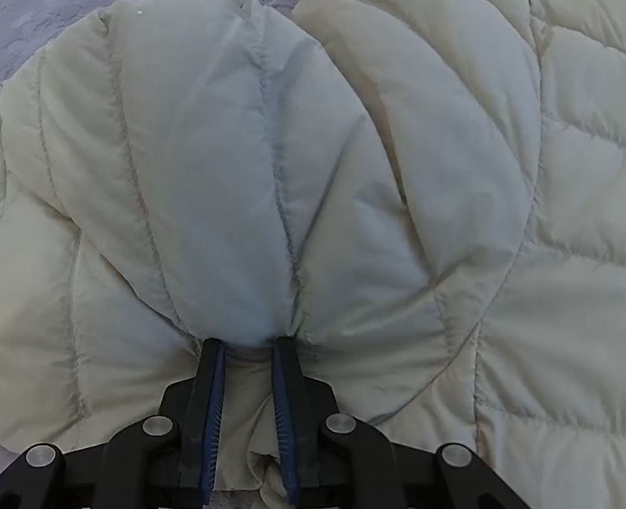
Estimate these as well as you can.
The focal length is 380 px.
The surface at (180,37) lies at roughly 98 mm from the camera.
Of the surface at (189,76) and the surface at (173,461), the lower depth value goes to the surface at (173,461).
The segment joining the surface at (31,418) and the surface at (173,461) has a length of 83 mm.
